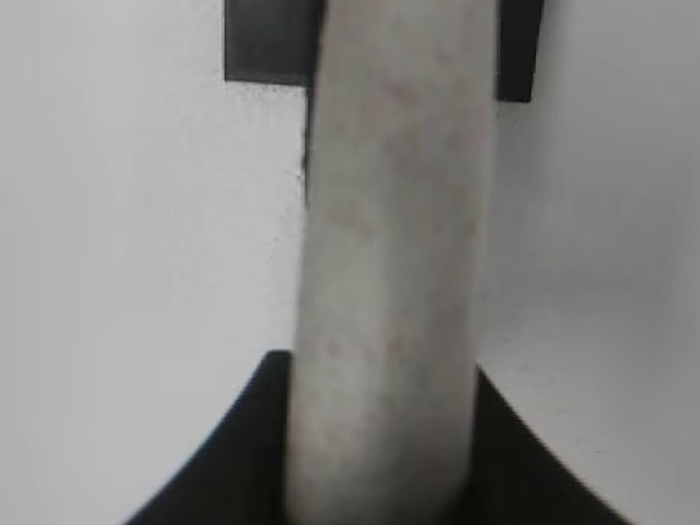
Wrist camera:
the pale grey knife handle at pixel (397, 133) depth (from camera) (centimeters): 8
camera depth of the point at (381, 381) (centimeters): 8
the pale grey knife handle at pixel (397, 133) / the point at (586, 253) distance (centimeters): 16
